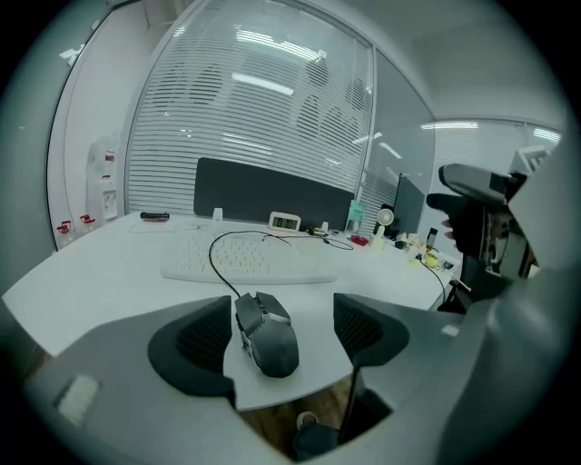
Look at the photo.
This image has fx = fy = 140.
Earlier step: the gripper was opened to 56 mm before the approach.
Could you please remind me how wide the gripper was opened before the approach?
The gripper was opened to 56 mm before the approach.
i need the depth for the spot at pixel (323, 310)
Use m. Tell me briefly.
The camera is 0.212 meters from the spot at pixel (323, 310).
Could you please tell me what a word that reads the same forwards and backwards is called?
Such a word is called a palindrome.
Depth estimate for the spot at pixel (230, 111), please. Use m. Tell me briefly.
Depth: 0.456 meters.
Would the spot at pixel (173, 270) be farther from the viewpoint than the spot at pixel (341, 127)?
no
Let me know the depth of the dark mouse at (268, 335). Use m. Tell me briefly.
0.123 meters, roughly.
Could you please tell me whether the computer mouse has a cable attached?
Yes, it does.
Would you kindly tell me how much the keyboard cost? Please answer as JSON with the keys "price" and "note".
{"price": null, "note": "The price of the keyboard can't be told from the photo."}
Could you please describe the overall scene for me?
This is a wide, fisheye view of an office with a white desk, seen from just behind a gripper. A keyboard, a mouse and a dark monitor are on the desk, with various small items further along to the right. Behind the desk is a glass partition with blinds.
